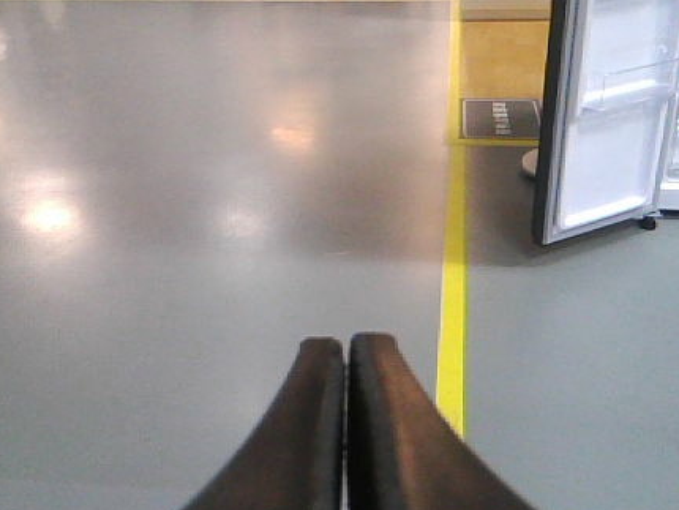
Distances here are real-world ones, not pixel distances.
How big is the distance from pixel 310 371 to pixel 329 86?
318.4 centimetres

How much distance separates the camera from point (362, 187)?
7.596 ft

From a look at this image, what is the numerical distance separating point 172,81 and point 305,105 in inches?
27.83

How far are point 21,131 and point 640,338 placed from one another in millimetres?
2262

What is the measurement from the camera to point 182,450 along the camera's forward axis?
1.39 m

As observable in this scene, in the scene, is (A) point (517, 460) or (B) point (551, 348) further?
(B) point (551, 348)

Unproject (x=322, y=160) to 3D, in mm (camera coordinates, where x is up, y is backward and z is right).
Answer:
(307, -2515, -53)

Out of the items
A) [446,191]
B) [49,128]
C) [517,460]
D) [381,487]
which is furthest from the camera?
[49,128]

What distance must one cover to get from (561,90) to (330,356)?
168.2cm

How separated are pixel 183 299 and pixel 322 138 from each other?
40.73 inches

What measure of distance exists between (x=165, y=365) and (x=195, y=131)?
53.89 inches

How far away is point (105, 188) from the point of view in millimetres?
2384

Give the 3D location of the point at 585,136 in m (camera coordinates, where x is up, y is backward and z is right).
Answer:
(0.271, -1.771, 0.561)

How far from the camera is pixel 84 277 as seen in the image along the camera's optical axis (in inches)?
76.08

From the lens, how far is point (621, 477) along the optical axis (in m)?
1.30

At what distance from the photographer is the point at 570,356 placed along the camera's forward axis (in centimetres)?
157.3

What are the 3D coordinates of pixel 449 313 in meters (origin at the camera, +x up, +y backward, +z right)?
(-0.127, -1.721, 0.241)

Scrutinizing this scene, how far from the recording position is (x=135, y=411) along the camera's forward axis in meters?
1.49

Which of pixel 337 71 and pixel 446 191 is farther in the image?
pixel 337 71

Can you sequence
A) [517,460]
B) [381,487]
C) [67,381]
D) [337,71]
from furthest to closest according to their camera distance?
[337,71], [67,381], [517,460], [381,487]

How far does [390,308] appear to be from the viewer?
174.4cm

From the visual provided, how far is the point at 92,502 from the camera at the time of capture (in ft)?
4.27

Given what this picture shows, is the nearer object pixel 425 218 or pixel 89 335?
pixel 89 335
